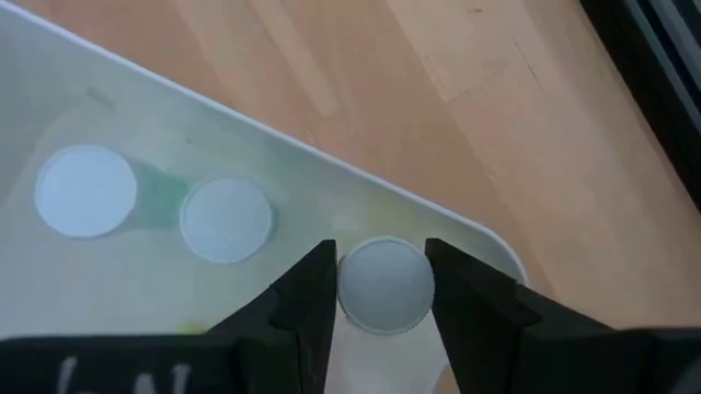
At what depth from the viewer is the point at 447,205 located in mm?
179

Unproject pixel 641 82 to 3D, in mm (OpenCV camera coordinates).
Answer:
(159, -62, 191)

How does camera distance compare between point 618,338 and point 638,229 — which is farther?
point 638,229

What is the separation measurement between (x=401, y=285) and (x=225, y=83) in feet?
0.422

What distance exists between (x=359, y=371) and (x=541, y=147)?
0.147 meters

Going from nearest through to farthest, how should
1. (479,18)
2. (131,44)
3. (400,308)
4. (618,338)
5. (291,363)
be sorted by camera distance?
(618,338), (291,363), (400,308), (131,44), (479,18)

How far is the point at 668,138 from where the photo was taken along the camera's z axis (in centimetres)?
19.3

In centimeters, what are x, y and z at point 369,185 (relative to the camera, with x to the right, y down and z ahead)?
(1.0, -0.6, 17.4)

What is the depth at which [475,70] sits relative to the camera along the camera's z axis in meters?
0.185

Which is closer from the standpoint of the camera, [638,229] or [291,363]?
[291,363]

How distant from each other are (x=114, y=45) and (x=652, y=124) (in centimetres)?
28.1

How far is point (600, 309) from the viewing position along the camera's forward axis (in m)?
0.187

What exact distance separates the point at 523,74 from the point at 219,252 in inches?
6.94

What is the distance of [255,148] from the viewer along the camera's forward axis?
166mm

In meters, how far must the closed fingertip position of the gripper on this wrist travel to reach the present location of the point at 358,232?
0.061

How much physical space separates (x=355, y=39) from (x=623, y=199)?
168 mm

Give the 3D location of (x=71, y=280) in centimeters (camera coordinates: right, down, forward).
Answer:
(-12.0, 3.6, 15.2)

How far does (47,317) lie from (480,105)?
0.223 metres

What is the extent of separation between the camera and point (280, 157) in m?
0.168

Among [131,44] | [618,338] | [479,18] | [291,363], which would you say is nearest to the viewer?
[618,338]

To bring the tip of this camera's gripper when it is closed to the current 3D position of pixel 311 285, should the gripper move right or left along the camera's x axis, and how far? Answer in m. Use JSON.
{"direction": "left", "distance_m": 0.019}

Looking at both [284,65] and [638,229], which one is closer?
[284,65]

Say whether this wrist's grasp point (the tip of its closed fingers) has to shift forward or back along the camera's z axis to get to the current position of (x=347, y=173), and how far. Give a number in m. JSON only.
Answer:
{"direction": "forward", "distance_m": 0.064}

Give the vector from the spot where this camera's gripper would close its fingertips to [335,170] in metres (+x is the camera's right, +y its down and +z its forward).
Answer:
(-0.017, -0.032, 0.062)

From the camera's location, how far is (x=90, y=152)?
101 mm

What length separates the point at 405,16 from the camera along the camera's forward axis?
0.181m

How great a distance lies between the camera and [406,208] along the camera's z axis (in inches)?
6.93
